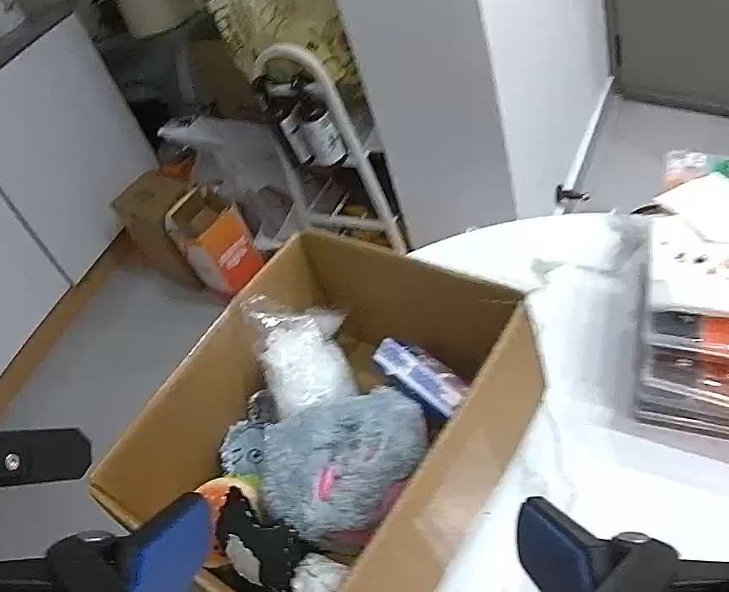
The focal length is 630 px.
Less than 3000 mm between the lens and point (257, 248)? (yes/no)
Yes.
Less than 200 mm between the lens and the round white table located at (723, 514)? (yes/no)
No.
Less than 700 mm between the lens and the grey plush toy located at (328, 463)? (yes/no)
Yes.
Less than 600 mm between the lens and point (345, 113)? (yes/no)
No.
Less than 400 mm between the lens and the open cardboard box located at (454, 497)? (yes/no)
Yes.
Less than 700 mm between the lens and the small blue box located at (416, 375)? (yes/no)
Yes.
